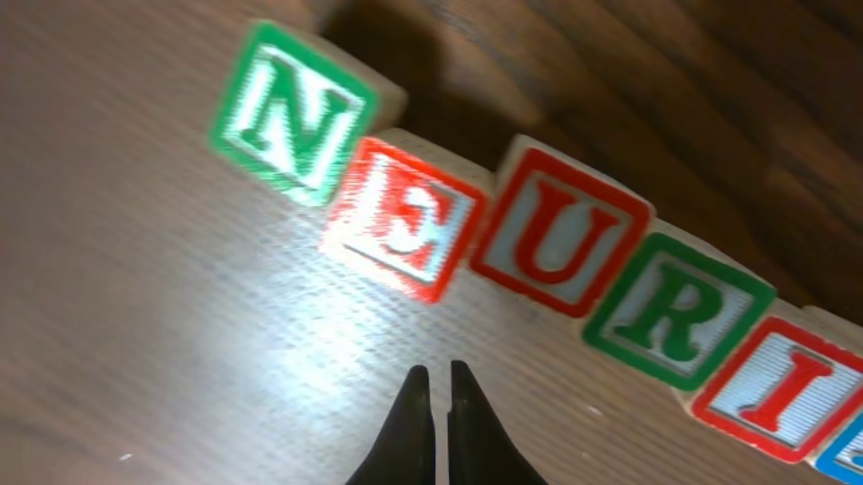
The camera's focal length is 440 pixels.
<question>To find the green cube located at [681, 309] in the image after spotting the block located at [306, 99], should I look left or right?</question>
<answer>right</answer>
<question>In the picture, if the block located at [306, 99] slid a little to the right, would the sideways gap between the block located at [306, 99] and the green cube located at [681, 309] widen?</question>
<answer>no</answer>
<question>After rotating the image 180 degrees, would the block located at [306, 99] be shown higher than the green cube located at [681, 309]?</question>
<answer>no</answer>
